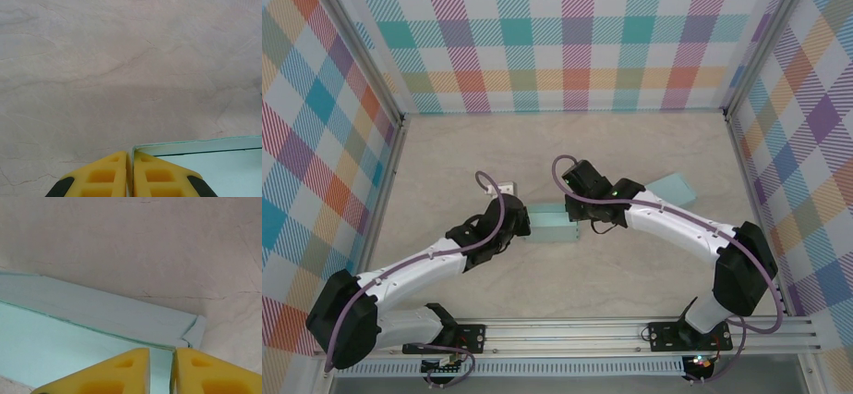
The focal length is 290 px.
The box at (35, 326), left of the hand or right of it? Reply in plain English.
Left, that's it.
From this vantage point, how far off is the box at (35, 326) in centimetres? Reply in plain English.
Depth: 14cm.
